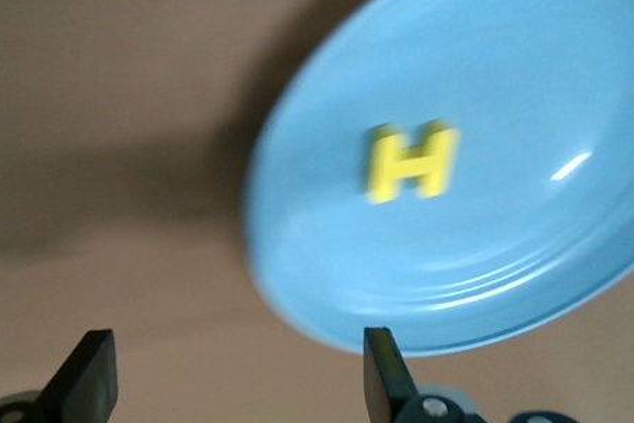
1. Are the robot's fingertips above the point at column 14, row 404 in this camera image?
Yes.
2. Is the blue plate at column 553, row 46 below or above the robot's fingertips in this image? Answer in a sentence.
In the image, the blue plate at column 553, row 46 is above the robot's fingertips.
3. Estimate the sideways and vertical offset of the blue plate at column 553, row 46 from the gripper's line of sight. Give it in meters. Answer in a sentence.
Correction is 0.110 meters right and 0.092 meters up.
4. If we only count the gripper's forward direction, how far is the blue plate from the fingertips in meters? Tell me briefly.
0.038 meters along the approach axis.
